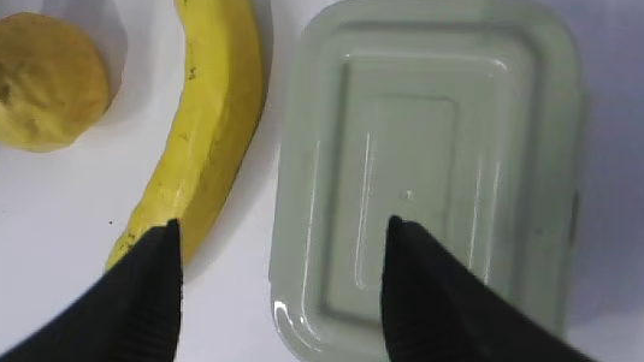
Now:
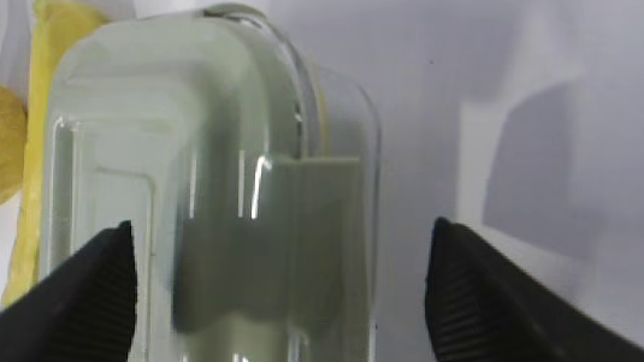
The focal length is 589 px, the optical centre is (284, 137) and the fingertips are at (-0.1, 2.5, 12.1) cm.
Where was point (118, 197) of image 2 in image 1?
[411, 115]
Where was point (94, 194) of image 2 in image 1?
[376, 112]
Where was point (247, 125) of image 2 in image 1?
[555, 69]
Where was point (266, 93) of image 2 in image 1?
[573, 48]
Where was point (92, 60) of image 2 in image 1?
[379, 14]
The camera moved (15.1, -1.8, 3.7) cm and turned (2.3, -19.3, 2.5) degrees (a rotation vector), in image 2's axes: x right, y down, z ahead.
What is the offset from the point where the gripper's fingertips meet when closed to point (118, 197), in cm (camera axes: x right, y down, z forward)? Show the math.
Same point in image 1: (411, 115)
Lens distortion: small
With the camera's turn undone = (411, 115) rotated by (-2.3, 19.3, -2.5) degrees = (643, 126)
Parallax in x = 643 − 118 = 525 px
Pixels from centre = 643 − 284 = 359 px
Depth = (focal length × move right − pixels from centre × move ahead) ÷ parallax = (589 × 15.1 − 359 × 3.7) ÷ 525 = (8893.9 − 1328.3) ÷ 525 = 7565.6 ÷ 525 = 14.4 cm
Right of the camera = (x − centre x) × depth ÷ focal length = (118 − 284) × 14.4 ÷ 589 = -4.1 cm
Down from the camera = (y − centre y) × depth ÷ focal length = (197 − 137) × 14.4 ÷ 589 = 1.5 cm
Offset = (right, down, depth) − fingertips = (-4.1, 1.5, 14.4) − (-0.1, 2.5, 12.1) = (-4.0, -1.0, 2.3) cm
Would closing now pinch that exact spot? no
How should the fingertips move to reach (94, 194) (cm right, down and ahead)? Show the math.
Same point in image 1: (376, 112)
Lens distortion: small
With the camera's turn undone = (376, 112) rotated by (-2.3, 19.3, -2.5) degrees = (598, 125)
Parallax in x = 598 − 94 = 504 px
Pixels from centre = 598 − 284 = 314 px
Depth = (focal length × move right − pixels from centre × move ahead) ÷ parallax = (589 × 15.1 − 314 × 3.7) ÷ 504 = (8893.9 − 1161.8) ÷ 504 = 7732.1 ÷ 504 = 15.3 cm
Right of the camera = (x − centre x) × depth ÷ focal length = (94 − 284) × 15.3 ÷ 589 = -4.9 cm
Down from the camera = (y − centre y) × depth ÷ focal length = (194 − 137) × 15.3 ÷ 589 = 1.5 cm
Offset = (right, down, depth) − fingertips = (-4.9, 1.5, 15.3) − (-0.1, 2.5, 12.1) = (-4.8, -1.0, 3.2) cm
Would closing now pinch that exact spot? no
